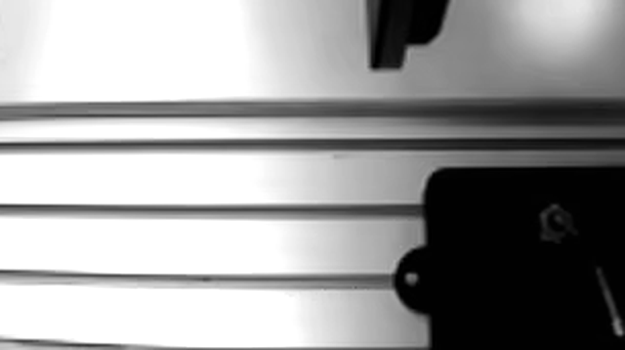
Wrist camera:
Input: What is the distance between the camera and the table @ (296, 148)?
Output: 22.3 in
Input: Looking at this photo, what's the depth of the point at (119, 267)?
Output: 21.1 in
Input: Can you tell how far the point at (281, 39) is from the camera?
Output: 22.9 in
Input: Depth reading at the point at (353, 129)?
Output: 22.4 in
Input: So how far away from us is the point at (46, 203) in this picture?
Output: 21.8 in
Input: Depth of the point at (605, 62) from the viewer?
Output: 22.3 in
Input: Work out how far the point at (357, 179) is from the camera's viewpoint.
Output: 21.9 in
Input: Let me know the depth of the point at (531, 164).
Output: 21.9 in
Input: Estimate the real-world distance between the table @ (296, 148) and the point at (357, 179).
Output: 2.0 in
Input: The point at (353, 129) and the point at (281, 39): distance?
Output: 3.4 in
